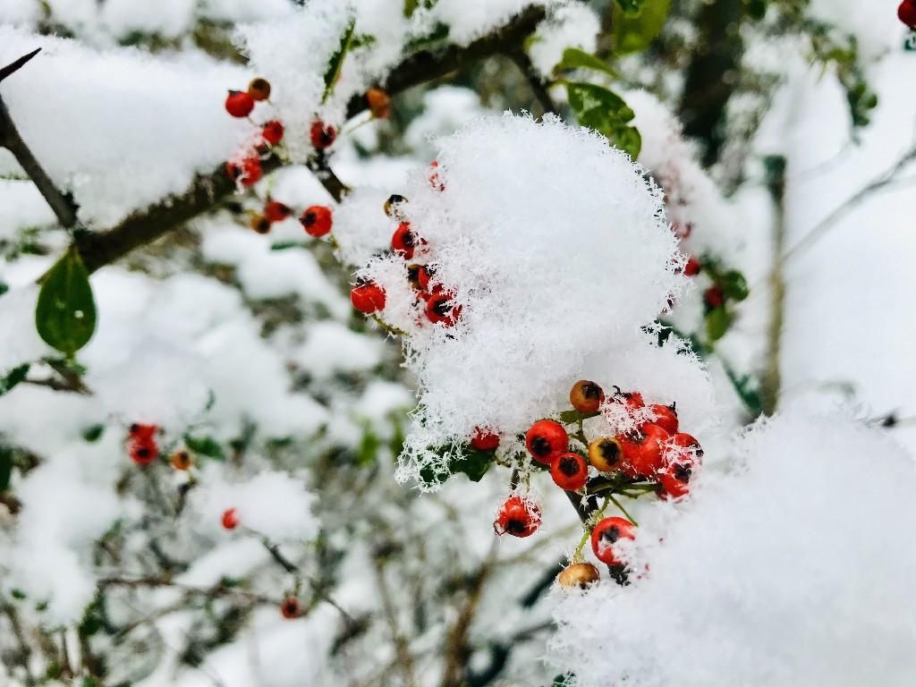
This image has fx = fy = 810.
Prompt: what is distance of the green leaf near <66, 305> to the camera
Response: 16.5 centimeters

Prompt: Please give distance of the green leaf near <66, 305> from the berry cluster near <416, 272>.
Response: 8.3 centimeters

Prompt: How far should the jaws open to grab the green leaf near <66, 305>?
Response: 1.2 centimeters

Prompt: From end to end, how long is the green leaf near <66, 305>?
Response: 2.1 centimeters

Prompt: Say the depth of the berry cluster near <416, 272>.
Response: 12.6 centimeters

